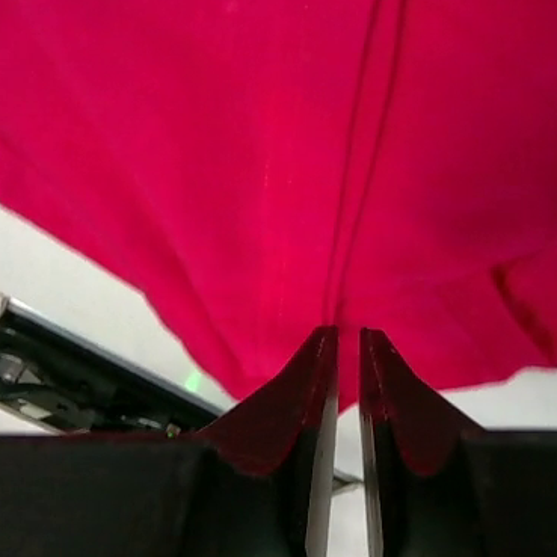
Drag the dark table rail at (35, 364) horizontally toward the nearest side edge of the frame. Which of its sides is at the back, right or left? right
If the image gets a direction arrow showing which way the dark table rail at (35, 364) must move to reach the gripper, does it point right or left? right
Does the red t-shirt at (367, 92) appear somewhere other than right of the photo's centre? no
